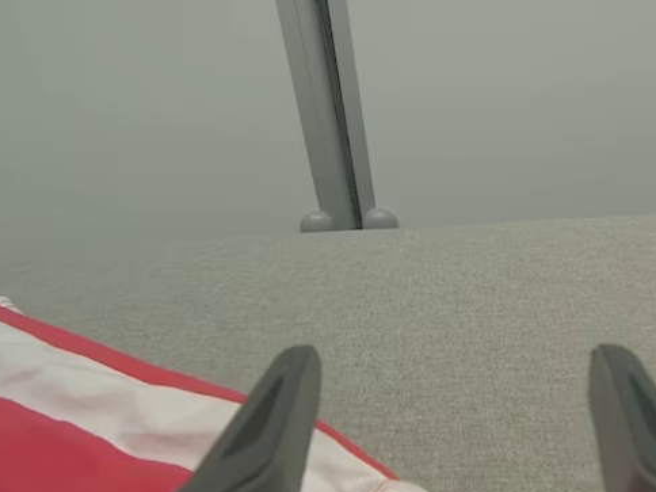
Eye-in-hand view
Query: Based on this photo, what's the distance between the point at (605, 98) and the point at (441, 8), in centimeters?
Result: 18.6 centimeters
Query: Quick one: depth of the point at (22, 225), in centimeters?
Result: 86.3 centimeters
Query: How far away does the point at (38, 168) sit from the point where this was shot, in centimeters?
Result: 82.0 centimeters
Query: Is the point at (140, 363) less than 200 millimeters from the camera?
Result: no
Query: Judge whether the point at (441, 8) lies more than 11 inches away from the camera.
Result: yes
